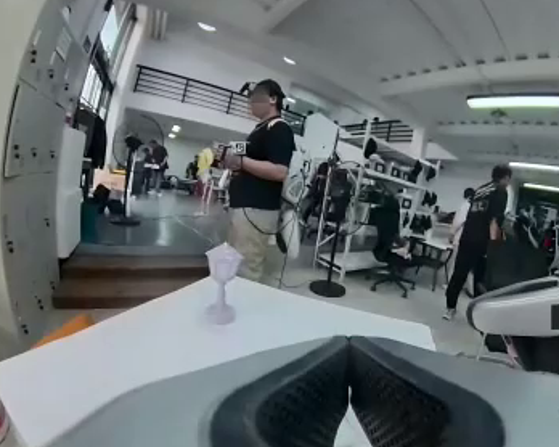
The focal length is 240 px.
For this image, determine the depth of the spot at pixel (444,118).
3.54 m
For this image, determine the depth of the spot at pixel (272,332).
0.57 m
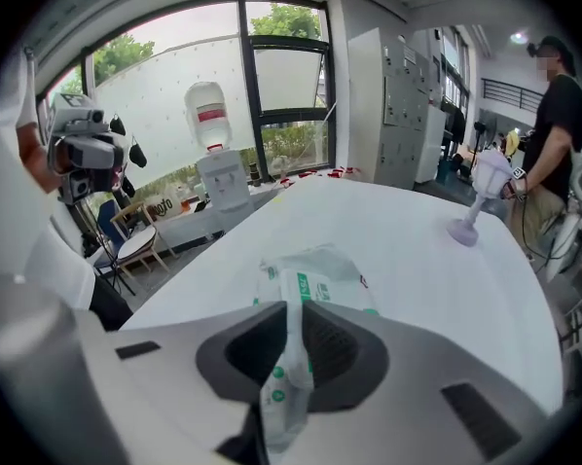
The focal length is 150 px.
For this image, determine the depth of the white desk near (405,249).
0.21 m
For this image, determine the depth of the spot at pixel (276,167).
1.39 m
